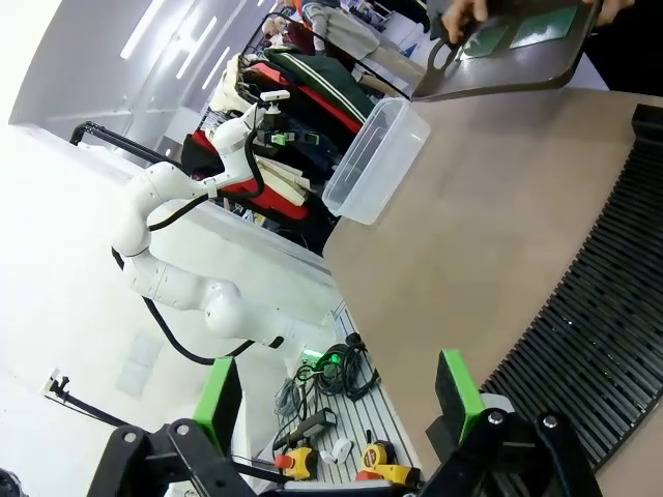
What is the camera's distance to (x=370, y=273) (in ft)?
2.66

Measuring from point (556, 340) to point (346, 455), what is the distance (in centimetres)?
60.9

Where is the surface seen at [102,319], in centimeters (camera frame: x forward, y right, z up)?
(200.0, -142.5, -37.9)

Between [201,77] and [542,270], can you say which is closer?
[542,270]

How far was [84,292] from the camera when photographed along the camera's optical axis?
191.9 cm

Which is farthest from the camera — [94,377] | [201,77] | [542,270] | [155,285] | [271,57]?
[201,77]

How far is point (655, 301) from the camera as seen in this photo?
253 millimetres

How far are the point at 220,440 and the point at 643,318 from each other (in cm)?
35.9

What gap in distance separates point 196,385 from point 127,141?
162.8cm

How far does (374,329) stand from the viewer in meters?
0.70

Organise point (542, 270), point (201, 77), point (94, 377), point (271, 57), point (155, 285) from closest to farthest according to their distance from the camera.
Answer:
point (542, 270) → point (155, 285) → point (271, 57) → point (94, 377) → point (201, 77)

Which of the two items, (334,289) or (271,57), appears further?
(334,289)

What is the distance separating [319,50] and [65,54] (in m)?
2.06

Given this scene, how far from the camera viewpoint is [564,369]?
0.32 m

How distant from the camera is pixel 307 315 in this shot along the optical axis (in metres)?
2.22

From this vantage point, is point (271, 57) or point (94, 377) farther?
point (94, 377)

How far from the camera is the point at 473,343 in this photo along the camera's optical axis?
1.518 ft

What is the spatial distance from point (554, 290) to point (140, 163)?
2.40m

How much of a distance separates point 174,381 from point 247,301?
5.370 feet

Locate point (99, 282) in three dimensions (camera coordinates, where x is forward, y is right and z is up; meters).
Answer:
(1.920, -1.371, -0.141)

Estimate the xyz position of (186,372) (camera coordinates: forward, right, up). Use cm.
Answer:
(224.0, -94.4, -74.2)

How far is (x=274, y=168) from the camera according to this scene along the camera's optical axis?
2014 millimetres

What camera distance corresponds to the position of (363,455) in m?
0.69
